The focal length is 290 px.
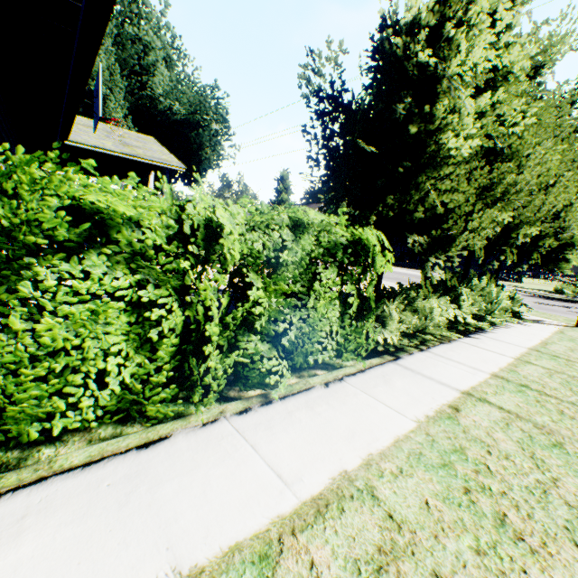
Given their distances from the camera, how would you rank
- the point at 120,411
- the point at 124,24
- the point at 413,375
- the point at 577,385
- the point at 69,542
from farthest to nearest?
the point at 124,24 → the point at 577,385 → the point at 413,375 → the point at 120,411 → the point at 69,542

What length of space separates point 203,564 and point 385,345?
456 centimetres

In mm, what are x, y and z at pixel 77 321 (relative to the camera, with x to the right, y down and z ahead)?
(-1562, 243, 2131)

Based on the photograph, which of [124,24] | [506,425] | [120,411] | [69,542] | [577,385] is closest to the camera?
[69,542]

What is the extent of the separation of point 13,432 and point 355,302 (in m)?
3.79

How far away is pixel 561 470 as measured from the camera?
275 centimetres

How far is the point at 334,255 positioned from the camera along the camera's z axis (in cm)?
374

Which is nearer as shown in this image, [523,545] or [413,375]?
[523,545]

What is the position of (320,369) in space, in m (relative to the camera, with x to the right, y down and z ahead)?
(0.49, 1.27, 4.54)

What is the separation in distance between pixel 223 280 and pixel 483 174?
5.28 meters

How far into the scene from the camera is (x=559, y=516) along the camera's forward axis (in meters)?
2.23

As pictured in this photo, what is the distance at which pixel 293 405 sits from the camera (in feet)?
10.9

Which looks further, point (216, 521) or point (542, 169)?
point (542, 169)

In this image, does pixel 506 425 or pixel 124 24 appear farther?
pixel 124 24

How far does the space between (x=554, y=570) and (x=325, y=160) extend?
493 centimetres

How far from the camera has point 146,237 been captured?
2.30 meters

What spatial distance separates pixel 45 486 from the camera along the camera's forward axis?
6.59 feet

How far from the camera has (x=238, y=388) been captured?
3.73m

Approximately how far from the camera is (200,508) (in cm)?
197

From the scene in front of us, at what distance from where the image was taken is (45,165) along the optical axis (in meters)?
1.86

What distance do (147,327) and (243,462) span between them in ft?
4.66

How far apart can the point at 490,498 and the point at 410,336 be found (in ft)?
12.2

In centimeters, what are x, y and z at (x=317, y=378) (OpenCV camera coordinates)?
(39, 125, 401)
